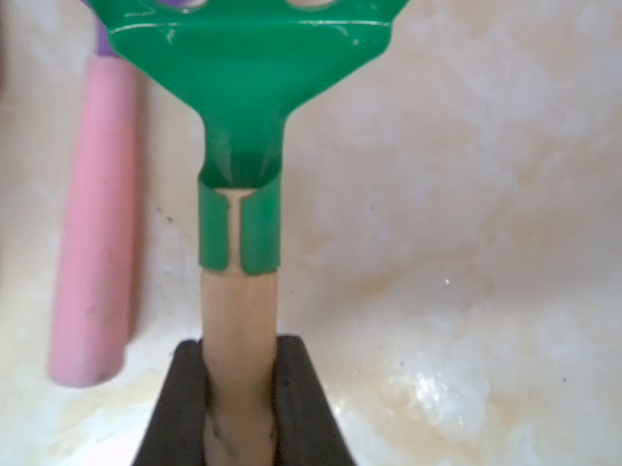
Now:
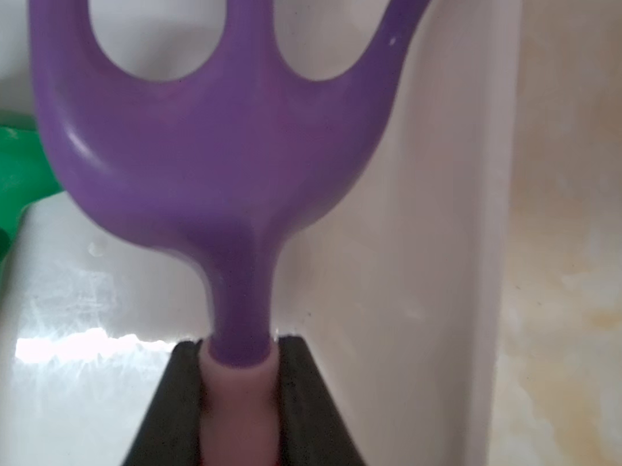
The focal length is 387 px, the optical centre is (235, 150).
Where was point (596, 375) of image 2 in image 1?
[395, 346]
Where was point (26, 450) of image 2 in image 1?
out of view
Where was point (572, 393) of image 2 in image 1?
[374, 373]
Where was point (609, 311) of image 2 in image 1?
[377, 274]
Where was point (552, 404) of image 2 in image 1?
[355, 393]
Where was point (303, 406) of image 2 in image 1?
on the gripper
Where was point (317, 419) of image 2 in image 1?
on the gripper
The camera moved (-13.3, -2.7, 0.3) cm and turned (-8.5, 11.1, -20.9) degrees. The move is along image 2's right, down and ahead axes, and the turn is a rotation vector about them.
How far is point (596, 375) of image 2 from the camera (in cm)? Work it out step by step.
In image 1: (395, 346)
Lens distortion: small, but non-square pixels can throw off triangulation
Estimated depth ≈ 14.9 cm
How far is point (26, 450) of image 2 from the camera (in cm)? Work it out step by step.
In image 1: out of view, so can't triangulate
Estimated depth ≈ 12.0 cm
